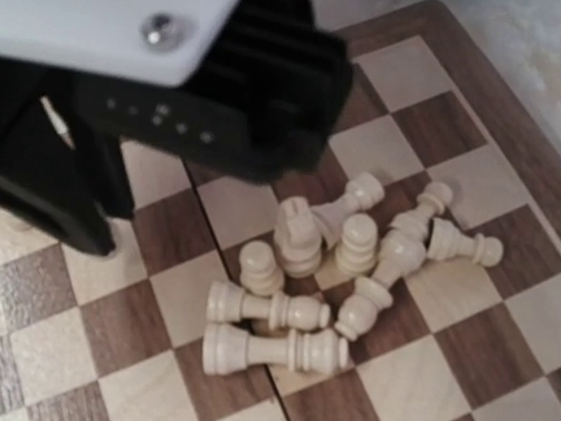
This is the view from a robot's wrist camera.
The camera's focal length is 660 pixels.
Query: What distance separates the spot at <548, 185> from the camera in mm? Roughly is fine. Tell me briefly.
Result: Looks like 257 mm.
Query: i need the depth for the spot at <455, 99>
Answer in mm. Roughly is fine. Tell me briefly.
Result: Approximately 280 mm.
Query: Estimate the distance from the camera to the spot at <117, 355>. Answer in mm. Roughly is fine. Tell me briefly.
Result: The spot at <117, 355> sits about 237 mm away.
Query: Is the distance from the camera to the spot at <108, 304> greater than the distance to the spot at <256, 42>? True or false?
Result: true
